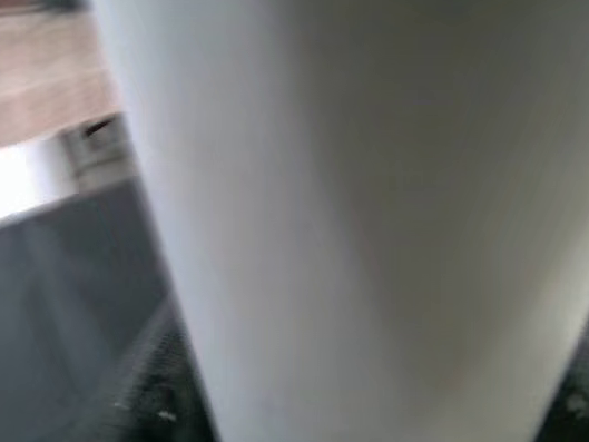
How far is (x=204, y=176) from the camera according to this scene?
0.044 meters

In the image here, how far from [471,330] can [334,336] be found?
1.5 cm

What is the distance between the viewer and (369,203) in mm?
40

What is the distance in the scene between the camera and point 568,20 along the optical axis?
0.033 metres

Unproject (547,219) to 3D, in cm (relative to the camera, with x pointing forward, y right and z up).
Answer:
(4.1, 2.4, 0.0)

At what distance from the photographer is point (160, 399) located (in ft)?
0.203

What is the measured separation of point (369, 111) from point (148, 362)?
0.047m

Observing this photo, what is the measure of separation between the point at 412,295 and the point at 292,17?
0.091 ft

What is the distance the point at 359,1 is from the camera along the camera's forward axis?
3.3 cm

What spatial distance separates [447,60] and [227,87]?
1.8cm

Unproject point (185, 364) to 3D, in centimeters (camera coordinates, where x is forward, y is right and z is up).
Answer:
(6.5, -1.6, -2.1)

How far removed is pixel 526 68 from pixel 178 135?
0.030m

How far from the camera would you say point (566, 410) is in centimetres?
6.0

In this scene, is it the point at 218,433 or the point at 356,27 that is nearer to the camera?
the point at 356,27

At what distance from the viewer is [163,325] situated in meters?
0.069

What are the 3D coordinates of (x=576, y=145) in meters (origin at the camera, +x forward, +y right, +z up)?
(0.038, 0.025, 0.007)

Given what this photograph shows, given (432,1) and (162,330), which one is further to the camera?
(162,330)

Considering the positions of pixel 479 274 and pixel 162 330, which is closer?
pixel 479 274

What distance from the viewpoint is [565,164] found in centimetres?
3.9

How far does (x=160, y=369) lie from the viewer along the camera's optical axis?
6.3cm
